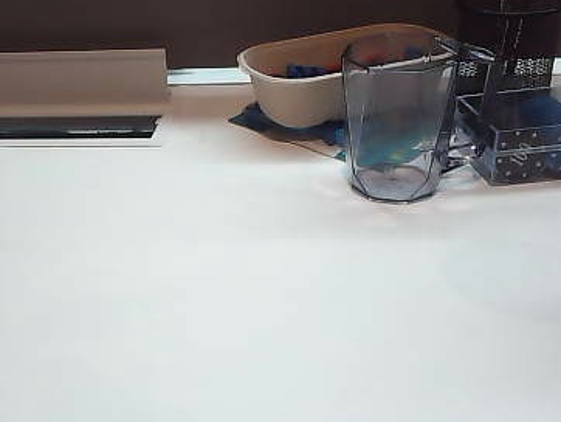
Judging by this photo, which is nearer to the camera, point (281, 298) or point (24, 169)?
point (281, 298)

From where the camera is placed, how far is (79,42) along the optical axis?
0.71 meters

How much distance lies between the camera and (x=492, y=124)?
0.53 meters

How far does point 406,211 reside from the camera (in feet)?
1.67

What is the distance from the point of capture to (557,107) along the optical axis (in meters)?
0.56

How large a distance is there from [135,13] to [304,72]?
0.621 feet

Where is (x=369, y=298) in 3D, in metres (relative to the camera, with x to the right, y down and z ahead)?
(0.052, 0.051, 0.420)

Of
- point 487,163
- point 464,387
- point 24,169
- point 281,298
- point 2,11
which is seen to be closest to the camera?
point 464,387

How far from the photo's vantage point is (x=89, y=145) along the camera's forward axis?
2.042 feet

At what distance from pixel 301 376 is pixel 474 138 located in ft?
0.88

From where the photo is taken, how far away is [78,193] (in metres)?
0.54

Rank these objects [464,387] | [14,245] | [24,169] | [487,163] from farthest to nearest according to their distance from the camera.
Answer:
[24,169] → [487,163] → [14,245] → [464,387]

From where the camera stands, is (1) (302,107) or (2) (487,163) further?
(1) (302,107)

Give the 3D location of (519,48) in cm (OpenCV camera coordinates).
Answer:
(19.9, -13.6, 61.6)

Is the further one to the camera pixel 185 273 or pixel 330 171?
pixel 330 171

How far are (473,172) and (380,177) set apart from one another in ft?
0.28

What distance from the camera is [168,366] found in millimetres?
371

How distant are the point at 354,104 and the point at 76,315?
0.784 feet

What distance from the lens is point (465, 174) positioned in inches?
21.77

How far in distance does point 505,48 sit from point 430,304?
29.4 centimetres

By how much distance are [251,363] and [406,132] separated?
207 mm

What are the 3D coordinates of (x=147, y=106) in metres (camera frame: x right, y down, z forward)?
(-0.134, -0.106, 0.703)

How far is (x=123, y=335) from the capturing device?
0.39m
